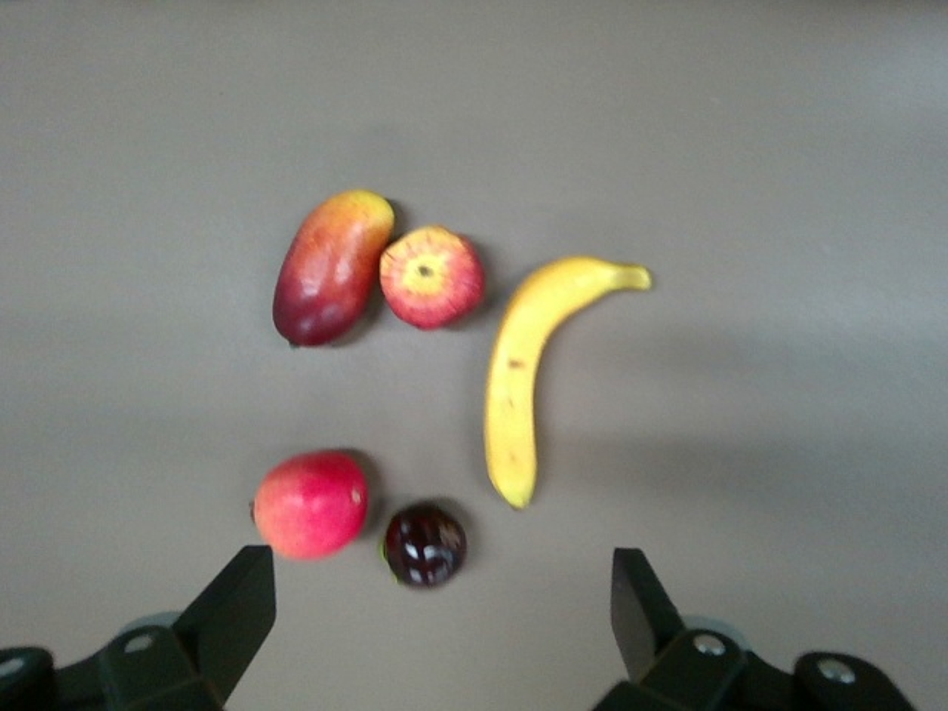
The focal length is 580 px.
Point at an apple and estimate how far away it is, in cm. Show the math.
Pixel: (311, 502)
Edge pixels: (254, 512), (366, 498)
Size in pixels = √((366 − 254)² + (512 − 498)²) = 113 px
True size ≈ 7.7 cm
Distance = focal length × true size / size in pixels = 580 × 7.7 / 113 = 39.5 cm
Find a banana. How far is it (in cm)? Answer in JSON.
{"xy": [565, 285], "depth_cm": 39.1}
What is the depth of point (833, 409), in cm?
40.4
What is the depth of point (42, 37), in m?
0.463
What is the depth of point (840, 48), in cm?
38.8
